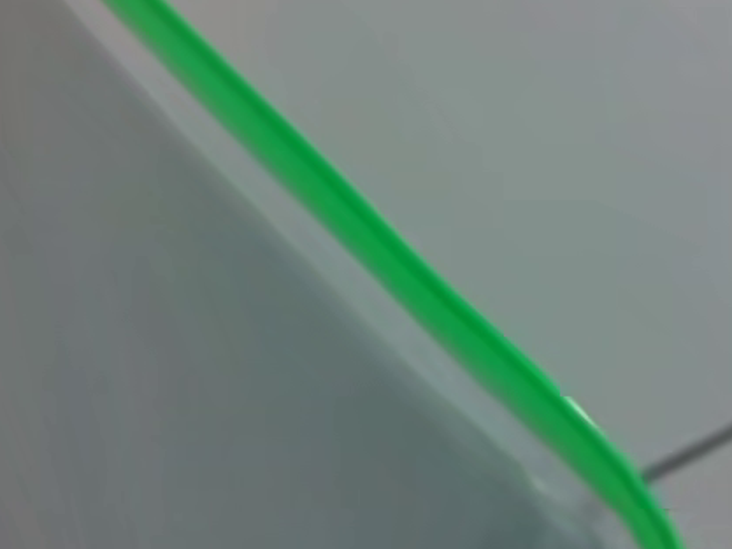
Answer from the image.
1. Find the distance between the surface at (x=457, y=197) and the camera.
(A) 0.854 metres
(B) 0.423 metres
(B)
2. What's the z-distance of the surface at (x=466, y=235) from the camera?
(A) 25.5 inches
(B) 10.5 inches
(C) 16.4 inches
(C)
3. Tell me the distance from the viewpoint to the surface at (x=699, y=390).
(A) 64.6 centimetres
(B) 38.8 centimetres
(B)
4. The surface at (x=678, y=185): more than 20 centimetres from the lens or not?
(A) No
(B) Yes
(B)
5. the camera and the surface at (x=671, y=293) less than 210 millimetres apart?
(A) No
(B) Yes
(A)
